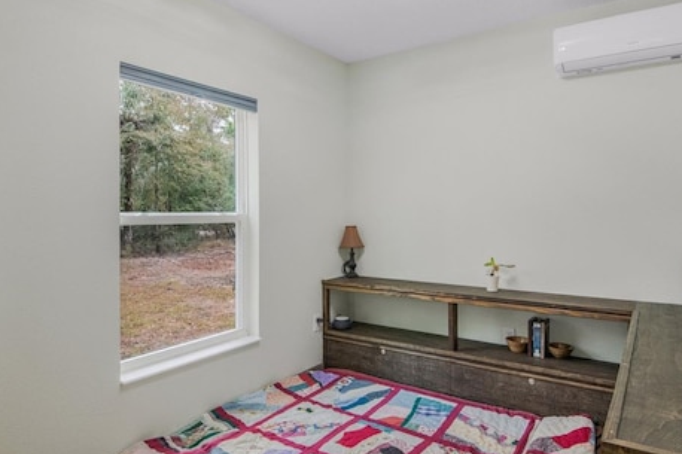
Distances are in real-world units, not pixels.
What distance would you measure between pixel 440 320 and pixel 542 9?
2106 mm

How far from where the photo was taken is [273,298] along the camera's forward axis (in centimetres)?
292

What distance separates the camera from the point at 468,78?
294 centimetres

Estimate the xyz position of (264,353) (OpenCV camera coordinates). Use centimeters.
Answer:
(-49, 83, 286)

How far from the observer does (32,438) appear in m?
1.85

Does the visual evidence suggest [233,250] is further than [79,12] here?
Yes

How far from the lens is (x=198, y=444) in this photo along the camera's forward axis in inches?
87.6

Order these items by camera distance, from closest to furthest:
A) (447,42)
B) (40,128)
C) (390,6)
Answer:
1. (40,128)
2. (390,6)
3. (447,42)

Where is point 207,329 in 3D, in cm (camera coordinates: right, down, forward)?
(-80, 62, 266)

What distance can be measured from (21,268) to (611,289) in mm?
2941

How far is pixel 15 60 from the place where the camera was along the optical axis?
1.82 m

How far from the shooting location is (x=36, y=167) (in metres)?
1.88

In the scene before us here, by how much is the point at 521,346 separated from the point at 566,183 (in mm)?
1035

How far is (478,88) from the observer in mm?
2897

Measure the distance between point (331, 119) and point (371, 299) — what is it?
1449 millimetres

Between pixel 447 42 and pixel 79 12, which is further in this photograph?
pixel 447 42

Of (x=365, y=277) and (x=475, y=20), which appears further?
(x=365, y=277)

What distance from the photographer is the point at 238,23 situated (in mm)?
2679

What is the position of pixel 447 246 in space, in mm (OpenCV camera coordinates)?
(767, 139, 3062)

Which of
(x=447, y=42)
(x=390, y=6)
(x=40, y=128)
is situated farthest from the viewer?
(x=447, y=42)

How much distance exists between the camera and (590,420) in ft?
6.96

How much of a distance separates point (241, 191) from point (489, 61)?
1.85 metres

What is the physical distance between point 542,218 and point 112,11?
260 cm
